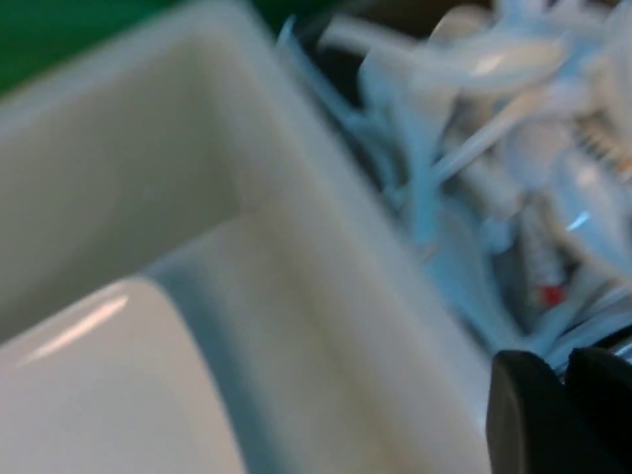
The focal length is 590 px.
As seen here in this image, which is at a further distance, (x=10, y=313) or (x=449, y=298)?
(x=10, y=313)

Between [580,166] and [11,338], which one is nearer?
[580,166]

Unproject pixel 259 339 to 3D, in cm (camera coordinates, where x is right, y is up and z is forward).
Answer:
(-3.9, -7.2, 41.4)

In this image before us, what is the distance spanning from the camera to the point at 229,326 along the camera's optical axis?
423mm

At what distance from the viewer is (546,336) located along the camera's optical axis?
1.035 ft

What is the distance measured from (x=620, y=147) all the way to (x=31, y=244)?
14.45 inches

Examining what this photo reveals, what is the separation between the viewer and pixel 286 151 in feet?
1.02

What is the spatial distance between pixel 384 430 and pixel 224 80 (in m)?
0.23

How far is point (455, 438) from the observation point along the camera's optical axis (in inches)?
9.46

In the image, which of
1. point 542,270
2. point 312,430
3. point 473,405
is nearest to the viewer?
point 473,405

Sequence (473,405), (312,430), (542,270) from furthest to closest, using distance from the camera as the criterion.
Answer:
(312,430), (542,270), (473,405)

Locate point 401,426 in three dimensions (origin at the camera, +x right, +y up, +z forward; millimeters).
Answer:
(45, -98, 308)

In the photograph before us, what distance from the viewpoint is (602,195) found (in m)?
0.34

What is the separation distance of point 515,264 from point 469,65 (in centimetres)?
12.7

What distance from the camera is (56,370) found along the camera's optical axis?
0.42 metres

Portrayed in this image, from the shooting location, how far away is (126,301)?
1.424 ft

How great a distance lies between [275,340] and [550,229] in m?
0.19

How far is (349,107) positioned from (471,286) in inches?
5.82

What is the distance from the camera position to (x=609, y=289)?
0.32 metres

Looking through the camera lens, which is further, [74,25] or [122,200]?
[122,200]

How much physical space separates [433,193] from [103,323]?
0.836 ft

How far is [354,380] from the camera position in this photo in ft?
1.21

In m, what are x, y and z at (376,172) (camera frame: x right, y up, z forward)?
(0.037, 0.039, 0.364)
